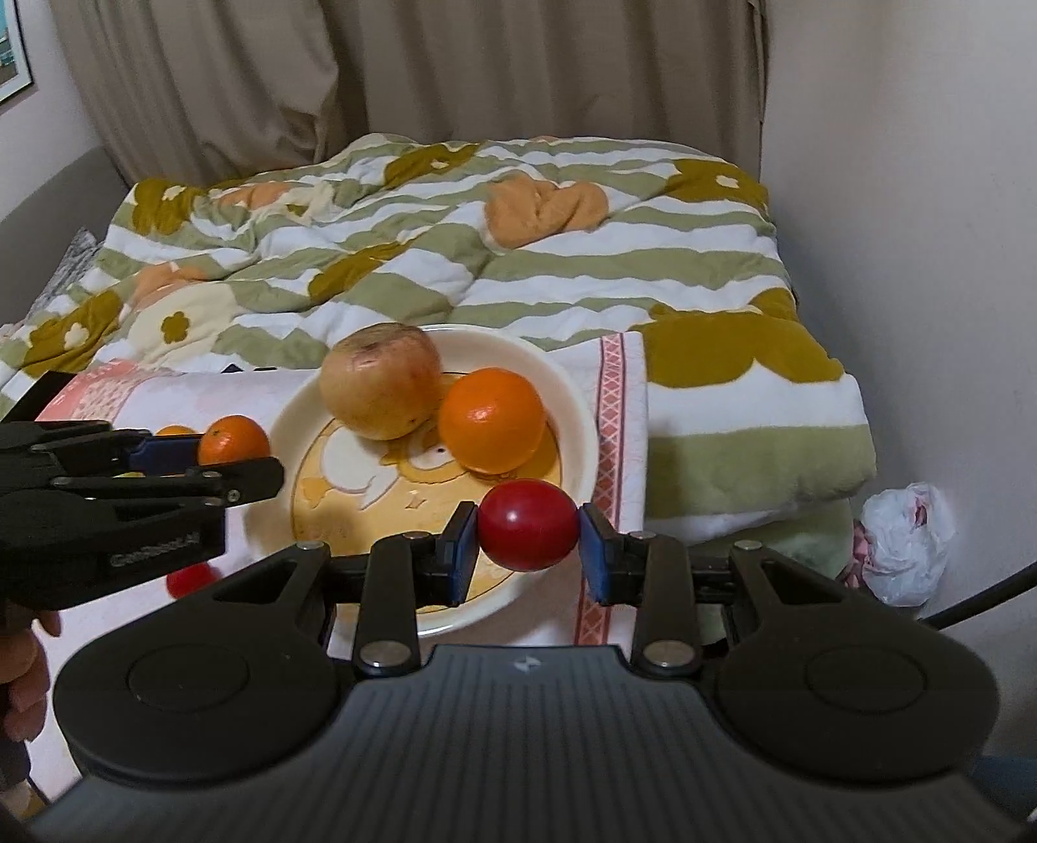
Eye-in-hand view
Q: For a time-of-flight sensor at the lens, would the red tomato-like fruit at 528,524 or the apple return its echo earlier? Answer the apple or the red tomato-like fruit at 528,524.
A: the red tomato-like fruit
Q: Would it be accurate to say the apple is farther from the camera than the red tomato-like fruit at 528,524?
A: yes
